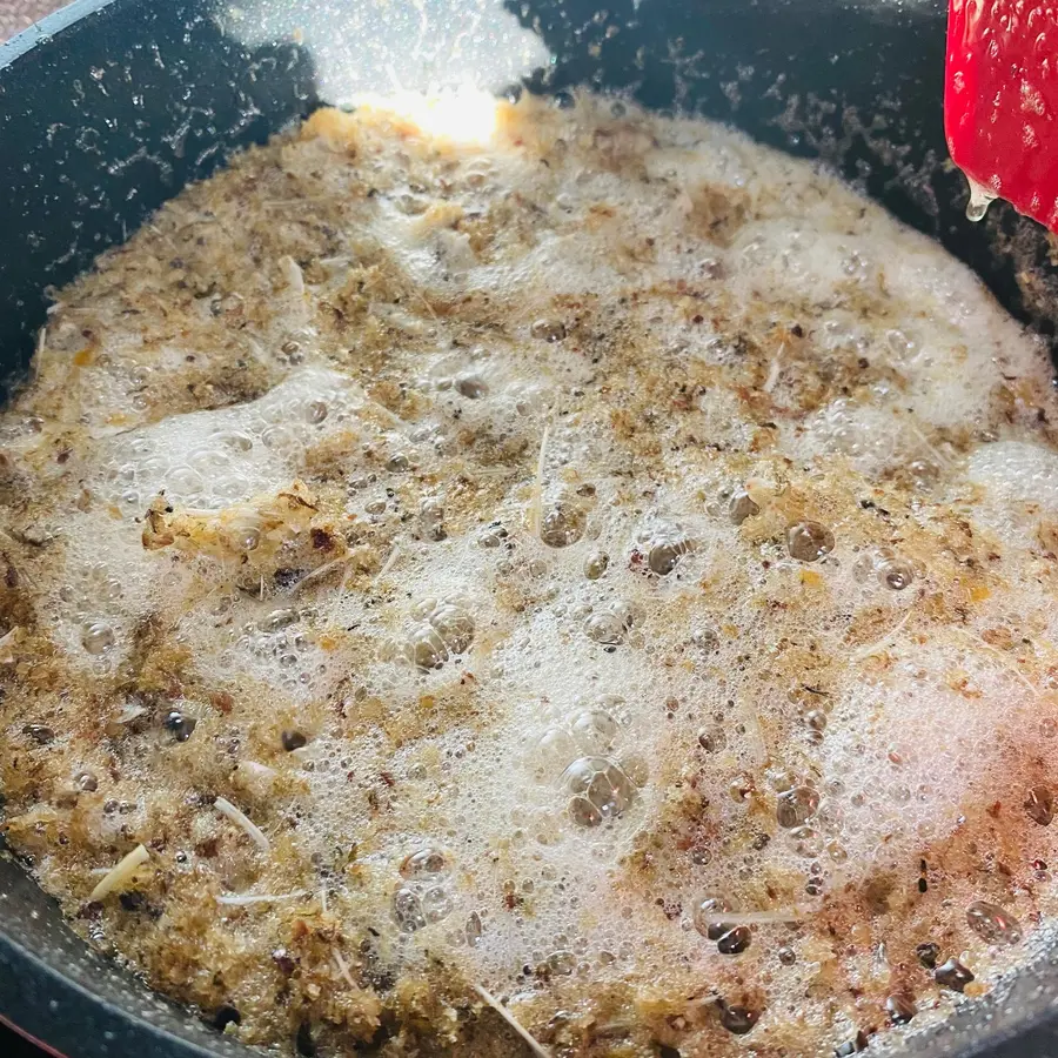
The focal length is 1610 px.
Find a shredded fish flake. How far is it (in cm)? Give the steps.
Location: (259, 897)
Opposite edges: (216, 901), (308, 894)
Apparent size = sqrt((308 - 216)**2 + (901 - 894)**2) = 92 px
Physical size ~ 1.9 cm
Depth = focal length * physical size / apparent size = 1610 * 1.9 / 92 = 33.2 cm
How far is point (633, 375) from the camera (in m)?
0.42
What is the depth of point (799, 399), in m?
0.42
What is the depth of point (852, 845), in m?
0.34
